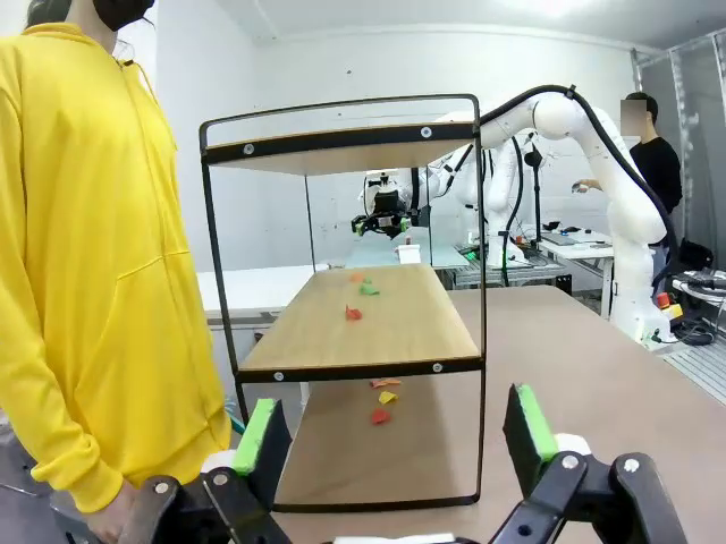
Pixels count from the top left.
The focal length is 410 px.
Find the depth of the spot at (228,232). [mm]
2639 mm
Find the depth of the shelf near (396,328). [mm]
393 mm
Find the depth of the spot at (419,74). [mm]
3408 mm
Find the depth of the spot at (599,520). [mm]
84 mm
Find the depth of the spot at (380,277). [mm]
613 mm
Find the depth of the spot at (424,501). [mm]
354 mm
